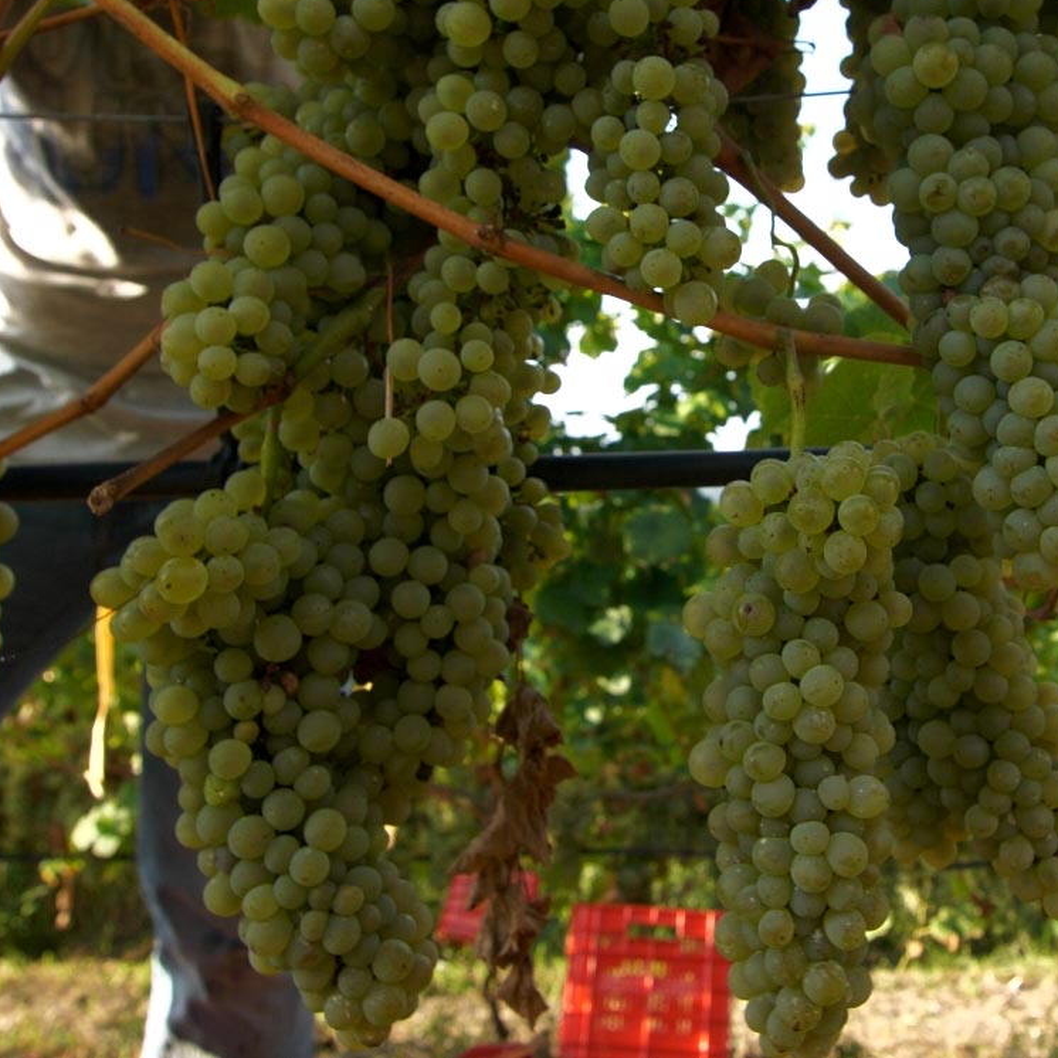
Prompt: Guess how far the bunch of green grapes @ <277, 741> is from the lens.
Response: ~58.6 cm

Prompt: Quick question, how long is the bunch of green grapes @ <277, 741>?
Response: ~16.5 cm

